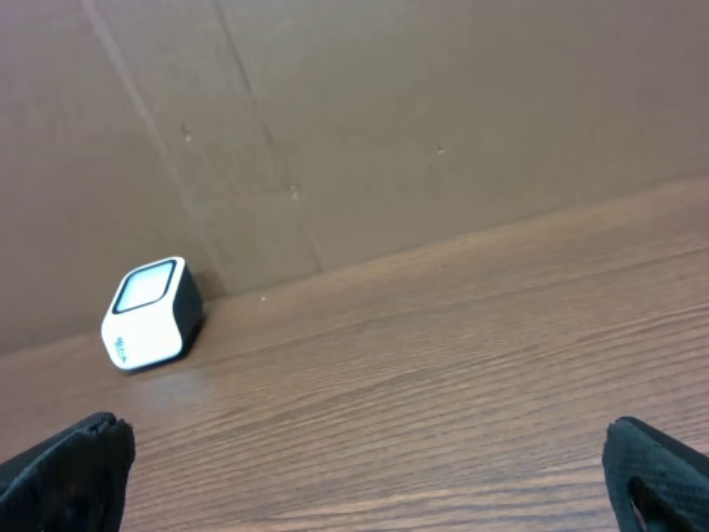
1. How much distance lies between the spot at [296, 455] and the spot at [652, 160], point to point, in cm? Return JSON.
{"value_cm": 52.0}
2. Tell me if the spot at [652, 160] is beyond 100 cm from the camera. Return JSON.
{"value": false}
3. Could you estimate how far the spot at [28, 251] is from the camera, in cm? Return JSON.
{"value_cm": 71.3}
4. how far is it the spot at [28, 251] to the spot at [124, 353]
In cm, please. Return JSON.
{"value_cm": 28.4}
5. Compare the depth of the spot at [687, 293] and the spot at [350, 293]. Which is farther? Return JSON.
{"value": "spot at [350, 293]"}
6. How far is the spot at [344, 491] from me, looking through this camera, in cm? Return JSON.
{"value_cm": 32.2}
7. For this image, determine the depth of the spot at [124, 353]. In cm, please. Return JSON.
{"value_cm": 56.3}
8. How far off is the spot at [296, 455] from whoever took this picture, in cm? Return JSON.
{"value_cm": 36.7}
